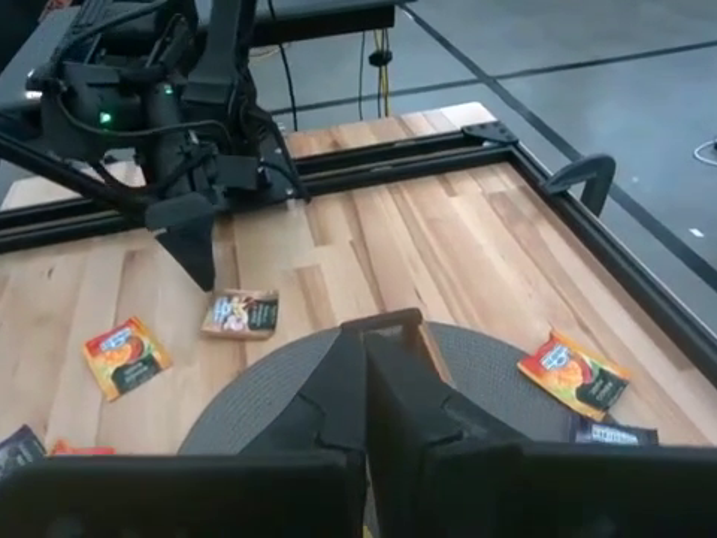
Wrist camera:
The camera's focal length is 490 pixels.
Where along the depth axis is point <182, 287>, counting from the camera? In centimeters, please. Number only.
53.1
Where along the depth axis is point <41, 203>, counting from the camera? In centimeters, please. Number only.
62.6
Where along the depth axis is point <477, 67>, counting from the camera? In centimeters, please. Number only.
308.1
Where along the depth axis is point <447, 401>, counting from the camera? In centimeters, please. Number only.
7.4
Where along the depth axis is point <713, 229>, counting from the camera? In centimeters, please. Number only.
189.7
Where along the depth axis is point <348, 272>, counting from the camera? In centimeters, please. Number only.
54.1
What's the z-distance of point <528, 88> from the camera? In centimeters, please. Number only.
283.4
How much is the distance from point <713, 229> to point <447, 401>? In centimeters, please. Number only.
223.9
